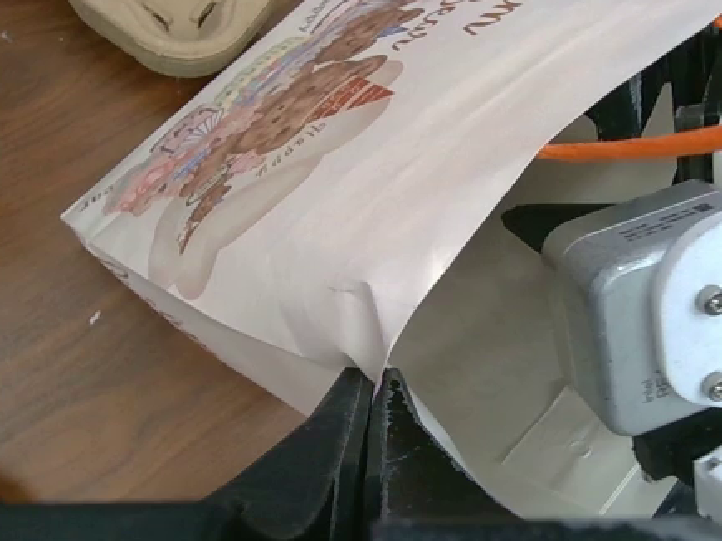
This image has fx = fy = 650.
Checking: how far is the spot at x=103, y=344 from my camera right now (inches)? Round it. 15 inches.
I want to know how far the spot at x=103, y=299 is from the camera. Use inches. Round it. 15 inches.
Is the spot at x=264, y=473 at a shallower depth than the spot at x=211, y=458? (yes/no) Yes.
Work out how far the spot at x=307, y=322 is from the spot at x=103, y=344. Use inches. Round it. 11 inches.
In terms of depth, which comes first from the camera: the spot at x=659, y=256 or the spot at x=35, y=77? The spot at x=659, y=256.
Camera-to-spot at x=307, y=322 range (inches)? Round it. 6 inches.
